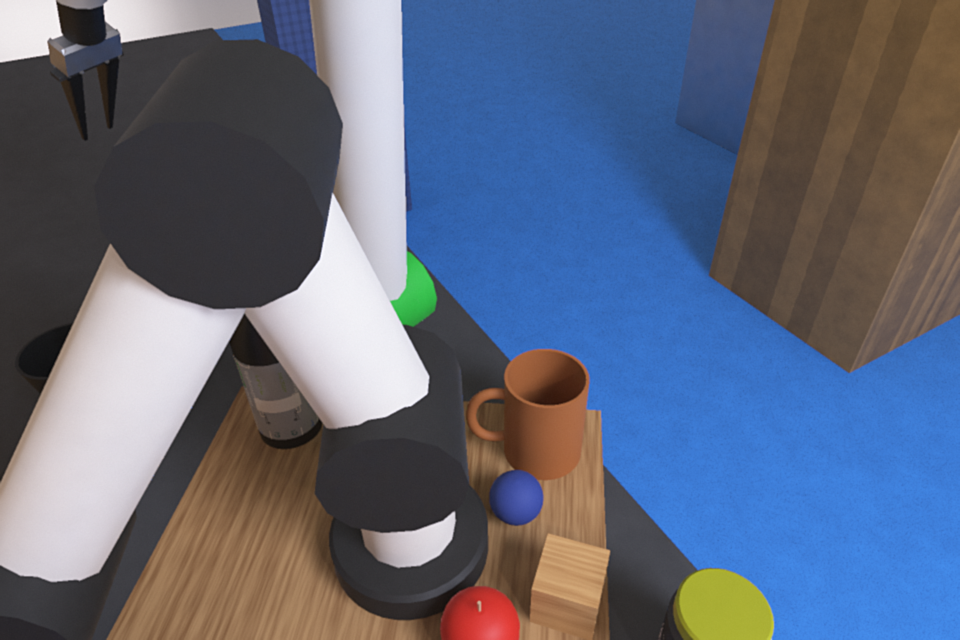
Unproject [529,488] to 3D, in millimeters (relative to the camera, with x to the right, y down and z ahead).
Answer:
(43, 147, 592)

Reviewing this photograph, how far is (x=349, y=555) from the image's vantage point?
21.92 inches

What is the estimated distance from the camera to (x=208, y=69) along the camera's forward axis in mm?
339

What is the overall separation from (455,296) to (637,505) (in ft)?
4.903

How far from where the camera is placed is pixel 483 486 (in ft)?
2.133

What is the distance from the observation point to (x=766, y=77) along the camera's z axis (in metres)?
1.719

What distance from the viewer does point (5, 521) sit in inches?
16.23

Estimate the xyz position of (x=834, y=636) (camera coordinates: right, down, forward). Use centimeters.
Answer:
(65.8, 58.8, 126.4)

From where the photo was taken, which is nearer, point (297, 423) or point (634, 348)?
point (297, 423)

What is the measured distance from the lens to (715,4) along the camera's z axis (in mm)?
2642

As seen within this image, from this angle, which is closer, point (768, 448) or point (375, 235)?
point (375, 235)

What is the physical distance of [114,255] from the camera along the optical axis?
35.4 centimetres

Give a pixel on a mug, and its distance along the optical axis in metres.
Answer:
(535, 426), 0.608 metres

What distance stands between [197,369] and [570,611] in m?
0.327

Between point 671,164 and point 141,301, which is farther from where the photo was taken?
point 671,164

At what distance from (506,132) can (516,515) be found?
261.4 cm

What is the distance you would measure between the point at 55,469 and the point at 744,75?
9.096 feet

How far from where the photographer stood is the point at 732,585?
0.466 meters
